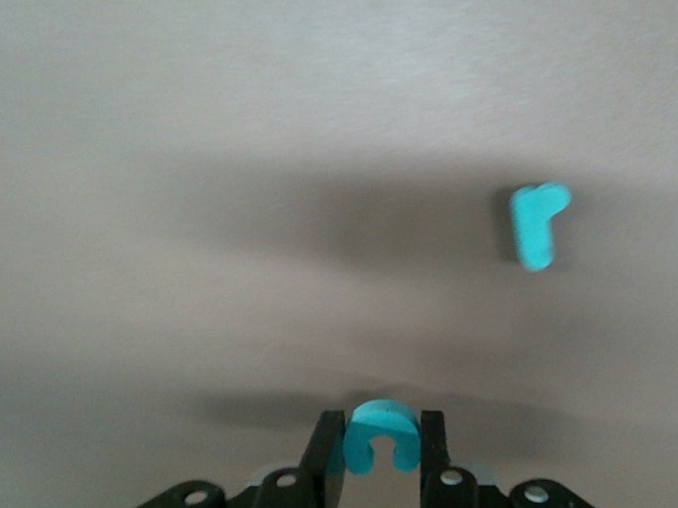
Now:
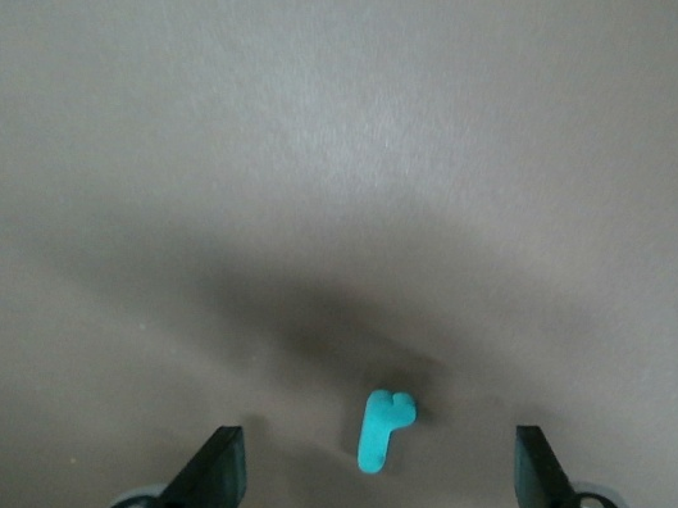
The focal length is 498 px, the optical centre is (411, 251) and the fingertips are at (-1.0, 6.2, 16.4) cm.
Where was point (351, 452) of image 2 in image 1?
[513, 260]
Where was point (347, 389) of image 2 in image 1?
[486, 211]
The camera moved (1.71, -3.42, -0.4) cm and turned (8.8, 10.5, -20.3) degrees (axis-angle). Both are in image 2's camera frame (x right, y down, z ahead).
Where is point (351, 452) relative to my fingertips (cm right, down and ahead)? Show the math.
Same point in image 1: (513, 260)
Lens distortion: small
With the camera's turn undone = (513, 260) rotated by (-8.8, -10.5, 20.3) degrees = (400, 354)
Disparity in y = 354 − 452 = -98 px
Pixels from centre = 354 − 251 = 103 px
Depth = (focal length × move down − pixels from centre × move ahead) ÷ disparity = (498 × (-3.42) − 103 × (-0.4)) ÷ (-98) = (-1703.16 − (-41.2)) ÷ (-98) = -1661.96 ÷ (-98) = 17.0 cm
Right of the camera = (x − centre x) × depth ÷ focal length = (351 − 411) × 17.0 ÷ 498 = -2.0 cm
Down from the camera = (y − centre y) × depth ÷ focal length = (452 − 251) × 17.0 ÷ 498 = 6.9 cm
From the fingertips = (right, down, depth) − fingertips = (-2.0, 6.9, 17.0) − (-1.0, 6.2, 16.4) = (-1.0, 0.7, 0.6) cm
Would closing now pinch that exact spot? yes
